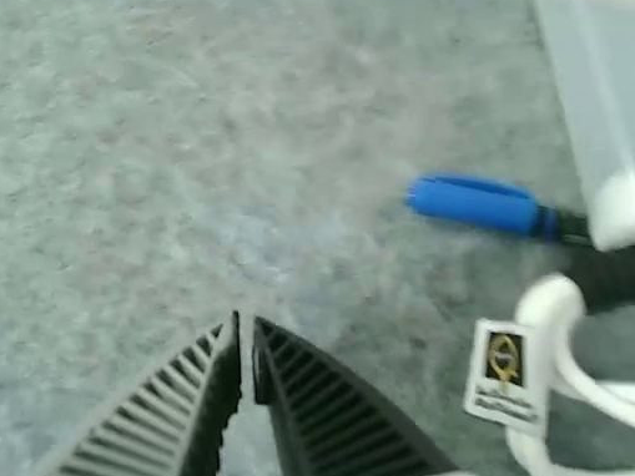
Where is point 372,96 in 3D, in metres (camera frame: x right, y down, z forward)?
(0.019, -0.050, 0.201)

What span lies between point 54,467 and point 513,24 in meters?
0.201

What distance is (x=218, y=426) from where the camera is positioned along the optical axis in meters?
0.107

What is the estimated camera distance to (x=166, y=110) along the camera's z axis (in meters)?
0.210

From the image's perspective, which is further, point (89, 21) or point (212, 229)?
point (89, 21)

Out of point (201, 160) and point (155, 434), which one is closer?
point (155, 434)

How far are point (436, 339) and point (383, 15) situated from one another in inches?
4.78

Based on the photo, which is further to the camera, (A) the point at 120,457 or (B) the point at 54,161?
(B) the point at 54,161

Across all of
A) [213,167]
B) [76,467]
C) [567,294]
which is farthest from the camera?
[213,167]

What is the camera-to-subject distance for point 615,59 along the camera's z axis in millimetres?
195

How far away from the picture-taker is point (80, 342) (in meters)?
0.180

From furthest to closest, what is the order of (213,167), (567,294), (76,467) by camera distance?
(213,167) → (567,294) → (76,467)

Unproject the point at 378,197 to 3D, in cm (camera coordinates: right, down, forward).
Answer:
(2.0, -1.3, 18.7)

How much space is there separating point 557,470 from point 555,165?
0.094 meters

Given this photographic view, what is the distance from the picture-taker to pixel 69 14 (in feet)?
0.765

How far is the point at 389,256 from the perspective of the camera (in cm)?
18.2

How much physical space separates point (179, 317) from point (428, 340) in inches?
3.13

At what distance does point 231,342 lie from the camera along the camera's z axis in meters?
0.116

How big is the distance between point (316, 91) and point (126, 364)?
4.51 inches

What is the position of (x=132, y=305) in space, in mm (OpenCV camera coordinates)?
(-61, 22, 183)

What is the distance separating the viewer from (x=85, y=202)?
20.0 cm

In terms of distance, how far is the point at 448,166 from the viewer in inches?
7.45

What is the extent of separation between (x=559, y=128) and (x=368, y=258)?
0.078m
